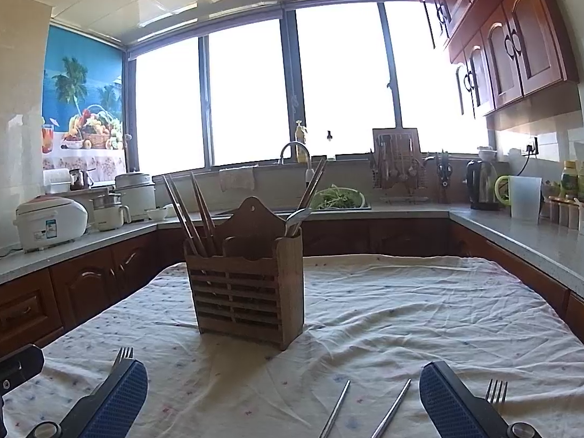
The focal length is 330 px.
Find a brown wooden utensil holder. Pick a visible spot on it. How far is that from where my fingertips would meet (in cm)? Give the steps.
Where the fingertips would meet: at (284, 356), depth ≈ 12.9 cm
Brown wooden utensil holder: at (246, 298), depth ≈ 41.3 cm
Forward = object depth − fingertip depth = 41.3 − 12.9 = 28.4 cm
Right of the fingertips ≈ -4.5 cm
Down from the fingertips ≈ 0.5 cm
Straight-line distance = √(forward² + right² + down²) = √(28.4² + (-4.5)² + 0.5²) = 28.8 cm
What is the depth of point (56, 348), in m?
0.415
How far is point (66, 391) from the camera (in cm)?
31.0
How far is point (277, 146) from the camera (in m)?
2.139
